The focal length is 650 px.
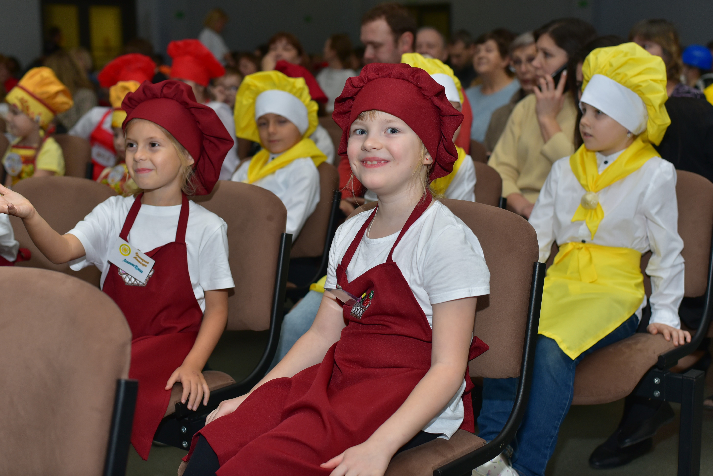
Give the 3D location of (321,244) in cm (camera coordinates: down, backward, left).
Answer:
(3, -260, 14)

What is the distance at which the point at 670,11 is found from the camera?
31.1 ft

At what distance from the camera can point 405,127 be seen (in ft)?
4.30

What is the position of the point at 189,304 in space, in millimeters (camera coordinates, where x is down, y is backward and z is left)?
(169, -1663, 424)

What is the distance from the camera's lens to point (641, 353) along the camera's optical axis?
1664 mm

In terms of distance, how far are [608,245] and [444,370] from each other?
0.94 m

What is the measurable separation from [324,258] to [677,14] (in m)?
8.98

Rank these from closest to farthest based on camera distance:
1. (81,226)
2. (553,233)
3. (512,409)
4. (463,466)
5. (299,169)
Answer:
(463,466), (512,409), (81,226), (553,233), (299,169)

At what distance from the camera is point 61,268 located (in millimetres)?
2031

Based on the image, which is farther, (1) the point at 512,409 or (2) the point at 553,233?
(2) the point at 553,233

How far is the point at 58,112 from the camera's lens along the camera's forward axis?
3650 millimetres

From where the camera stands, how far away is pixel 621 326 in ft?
5.86

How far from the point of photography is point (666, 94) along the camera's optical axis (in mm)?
2025

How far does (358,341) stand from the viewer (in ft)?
4.26

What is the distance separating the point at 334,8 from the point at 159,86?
1118cm

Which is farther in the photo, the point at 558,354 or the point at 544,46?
the point at 544,46

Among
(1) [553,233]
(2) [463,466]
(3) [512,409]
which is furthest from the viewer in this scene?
(1) [553,233]

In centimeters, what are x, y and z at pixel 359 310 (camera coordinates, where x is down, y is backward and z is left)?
(15, -130, -1)

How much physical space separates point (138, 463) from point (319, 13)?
11106 mm

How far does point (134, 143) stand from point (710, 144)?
1900mm

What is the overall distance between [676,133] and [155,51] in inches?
376

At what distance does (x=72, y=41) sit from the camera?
32.9ft

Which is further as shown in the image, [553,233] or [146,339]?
[553,233]
